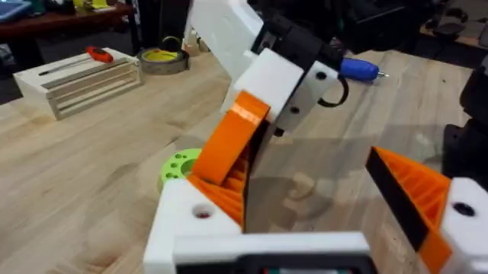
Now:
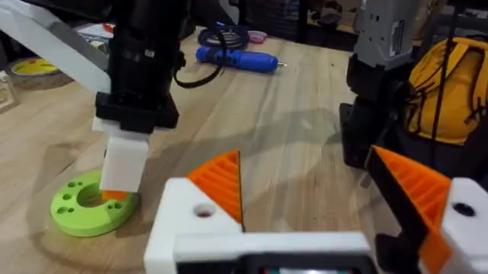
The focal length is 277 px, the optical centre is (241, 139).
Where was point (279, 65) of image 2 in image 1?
[379, 75]
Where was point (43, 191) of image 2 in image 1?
[153, 157]
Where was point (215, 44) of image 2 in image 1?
hidden
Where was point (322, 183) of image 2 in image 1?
hidden
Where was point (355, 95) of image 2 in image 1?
[468, 117]
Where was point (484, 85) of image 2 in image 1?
out of view
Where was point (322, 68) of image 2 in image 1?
[430, 82]
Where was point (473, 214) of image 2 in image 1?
on the gripper
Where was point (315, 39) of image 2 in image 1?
[426, 50]
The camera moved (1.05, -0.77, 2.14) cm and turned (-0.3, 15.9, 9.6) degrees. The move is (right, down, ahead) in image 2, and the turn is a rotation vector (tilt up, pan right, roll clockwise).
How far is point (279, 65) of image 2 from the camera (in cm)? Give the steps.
In image 1: (379, 75)
Lens distortion: small
Without the rotation = (379, 75) rotated by (0.3, -15.9, -9.6) degrees = (282, 65)
Parallax in x = 282 - 279 = 3 px, too small to triangulate
Estimated depth: about 74.1 cm
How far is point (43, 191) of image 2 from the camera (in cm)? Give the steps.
In image 1: (153, 157)
Lens distortion: small
Without the rotation = (153, 157) rotated by (0.3, -15.9, -9.6) degrees = (63, 181)
Parallax in x = 63 - 43 = 20 px
Pixels from centre = 63 - 241 = -178 px
Depth = (focal length * move right - pixels from centre * move ahead) / parallax = (277 * 1.05 - (-178) * 2.14) / 20 = (290.85 - (-380.92)) / 20 = 671.77 / 20 = 33.6 cm
